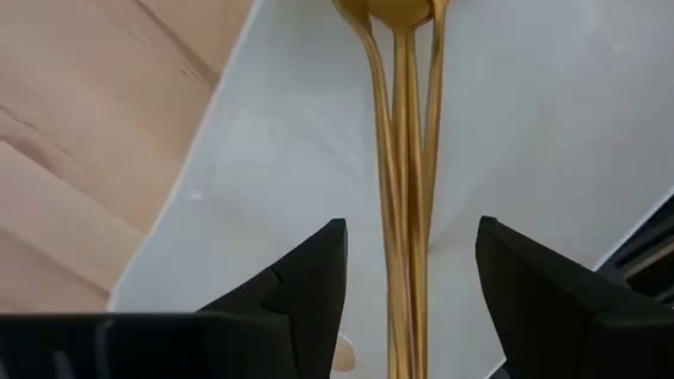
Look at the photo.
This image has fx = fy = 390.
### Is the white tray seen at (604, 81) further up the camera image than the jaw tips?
Yes.

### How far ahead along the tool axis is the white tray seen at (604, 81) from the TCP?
About 4.0 in.

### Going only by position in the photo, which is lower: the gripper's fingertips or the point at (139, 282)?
The point at (139, 282).

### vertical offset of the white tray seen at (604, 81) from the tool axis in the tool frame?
1.0 in up.

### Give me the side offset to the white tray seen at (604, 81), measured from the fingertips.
4.0 in to the right.

